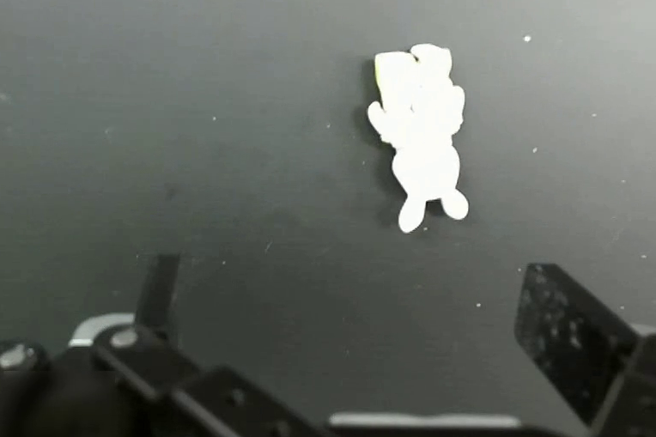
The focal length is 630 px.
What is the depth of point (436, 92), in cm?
32.5
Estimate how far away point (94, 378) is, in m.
0.112
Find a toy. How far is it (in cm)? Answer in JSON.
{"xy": [423, 136], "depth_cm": 32.6}
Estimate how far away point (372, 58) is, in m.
0.346
